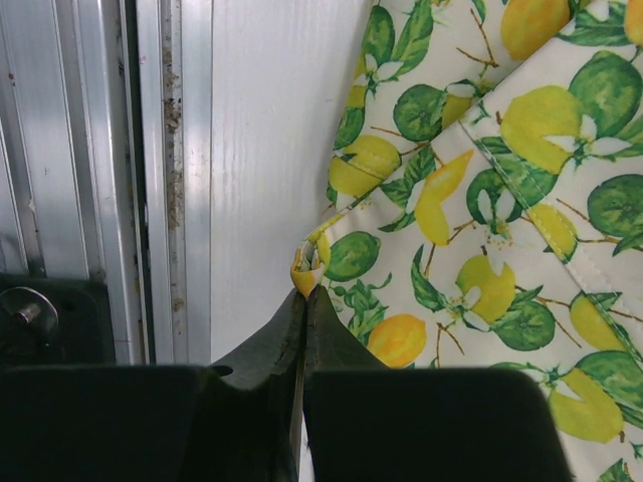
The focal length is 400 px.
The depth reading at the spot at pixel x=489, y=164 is 0.174 meters.
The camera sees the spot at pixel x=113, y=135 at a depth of 0.178 meters.
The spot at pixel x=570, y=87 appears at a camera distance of 0.159 meters.
